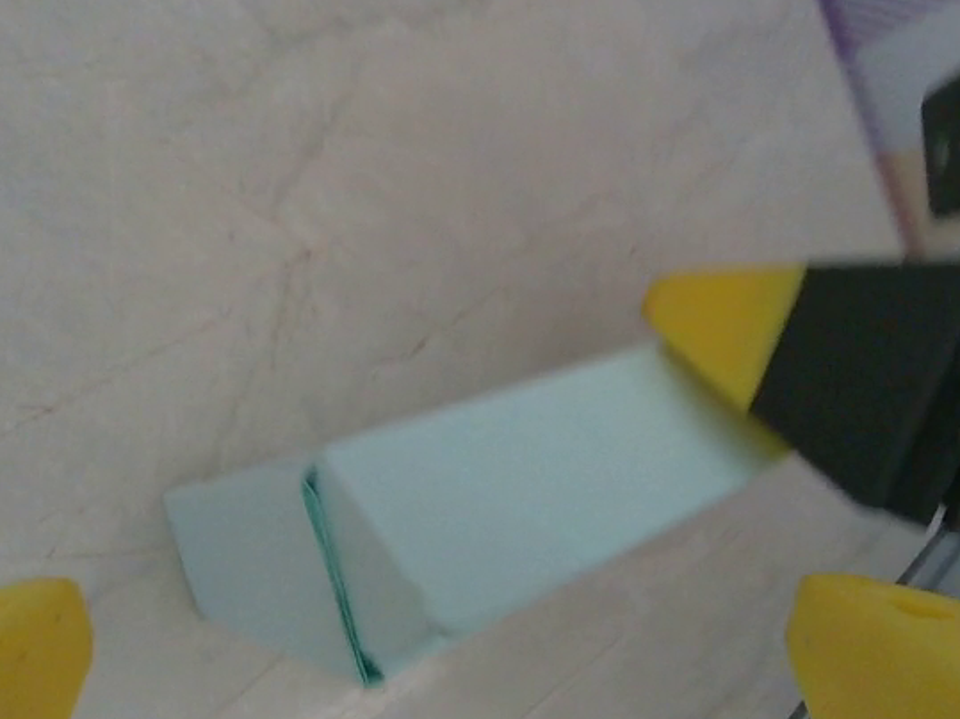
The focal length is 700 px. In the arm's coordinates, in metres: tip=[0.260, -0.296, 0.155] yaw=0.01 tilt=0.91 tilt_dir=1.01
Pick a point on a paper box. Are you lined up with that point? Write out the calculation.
Paper box: at (513, 490)
Where the gripper would land if it went straight down: (168, 577)
Offset right in the image ≈ 0.033 m
Offset up in the image ≈ 0.019 m
Image right, in the arm's axes = (cos(yaw), sin(yaw)) = (cos(0.01), sin(0.01)) = (1.000, 0.010)
Image up, in the arm's axes = (-sin(yaw), cos(yaw)) = (-0.010, 1.000)
Move = offset right * image right + offset up * image up = 0.033 * (1.000, 0.010) + 0.019 * (-0.010, 1.000) = (0.033, 0.019) m
New position = tip + move = (0.260, -0.296) + (0.033, 0.019) = (0.293, -0.277) m
Length of the move = sqrt(0.033^2 + 0.019^2) = 0.038 m
Lined up (within 0.02 m)? 0.038 >= 0.02, so no
